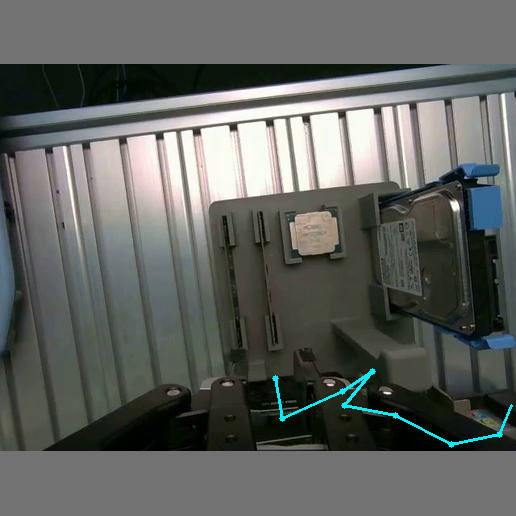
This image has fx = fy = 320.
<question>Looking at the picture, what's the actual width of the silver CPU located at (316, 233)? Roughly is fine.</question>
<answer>About 0.05 metres</answer>
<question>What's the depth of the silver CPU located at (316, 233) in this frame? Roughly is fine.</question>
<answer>About 0.33 metres</answer>
